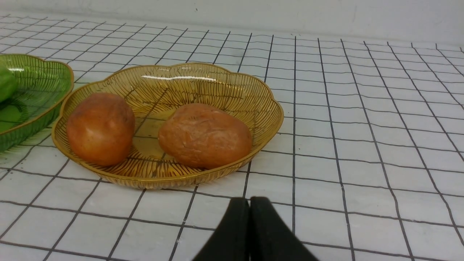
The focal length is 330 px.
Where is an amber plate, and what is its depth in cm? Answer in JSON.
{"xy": [217, 87], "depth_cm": 46.3}
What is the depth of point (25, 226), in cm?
28.5
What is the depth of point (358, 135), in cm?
41.2
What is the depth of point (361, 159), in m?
0.372
